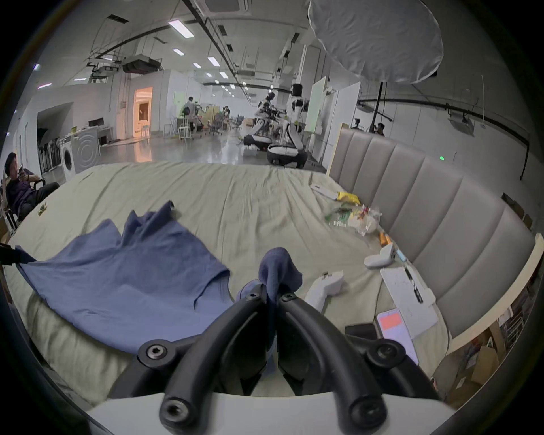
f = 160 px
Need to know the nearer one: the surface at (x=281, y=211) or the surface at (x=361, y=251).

the surface at (x=361, y=251)

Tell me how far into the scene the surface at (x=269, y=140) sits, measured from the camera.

3.676 m

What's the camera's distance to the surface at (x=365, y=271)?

0.362 m

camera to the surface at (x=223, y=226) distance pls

0.430 m

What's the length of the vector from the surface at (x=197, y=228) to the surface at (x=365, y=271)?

0.458 m

